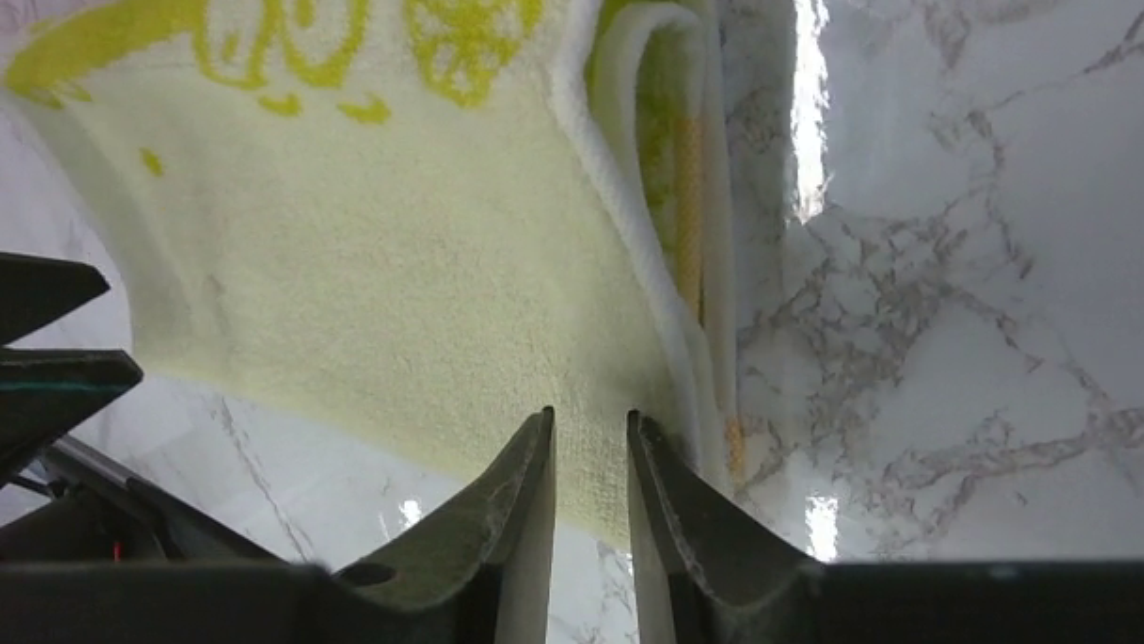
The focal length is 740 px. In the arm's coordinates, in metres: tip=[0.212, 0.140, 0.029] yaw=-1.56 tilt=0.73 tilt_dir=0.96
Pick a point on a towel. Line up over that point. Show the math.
Towel: pixel (399, 172)
Where the gripper would land: (609, 416)
Offset right in the image ≈ -0.055 m
Offset up in the image ≈ 0.044 m
Image right, in the arm's axes = (cos(yaw), sin(yaw)) = (cos(-1.56), sin(-1.56)) = (0.011, -1.000)
Image up, in the arm's axes = (-sin(yaw), cos(yaw)) = (1.000, 0.011)
Move = offset right × image right + offset up × image up = -0.055 × (0.011, -1.000) + 0.044 × (1.000, 0.011) = (0.043, 0.055) m
Target = tip + move = (0.212, 0.140) + (0.043, 0.055) = (0.255, 0.195) m
Distance to move = √(0.043² + 0.055²) = 0.070 m
Lined up to begin with (within 0.02 m)? 0.070 ≥ 0.02, so no
